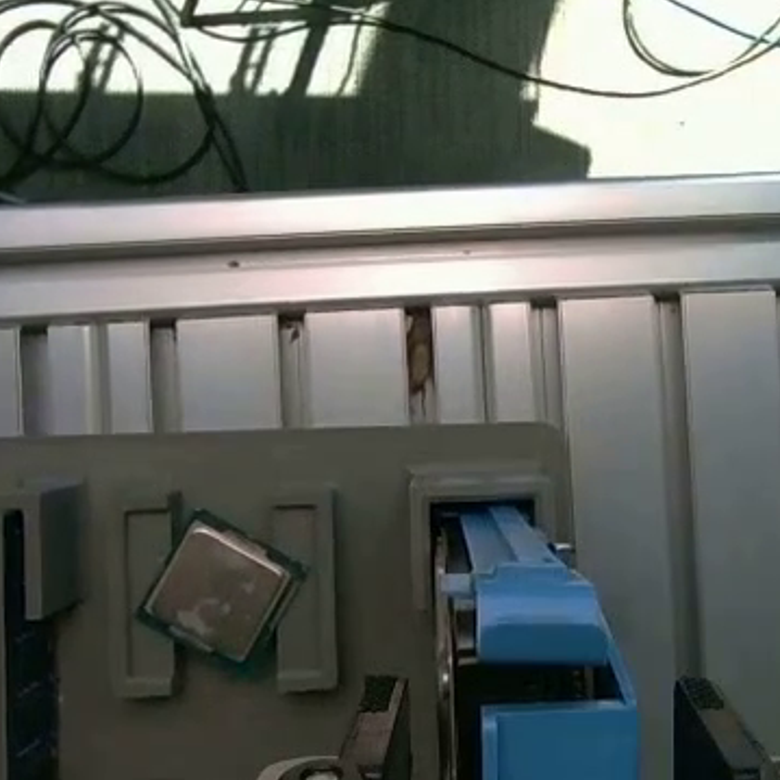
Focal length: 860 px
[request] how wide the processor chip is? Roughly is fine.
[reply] 4 cm
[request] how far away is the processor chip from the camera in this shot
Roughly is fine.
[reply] 25 cm
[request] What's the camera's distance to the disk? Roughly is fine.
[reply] 12 cm
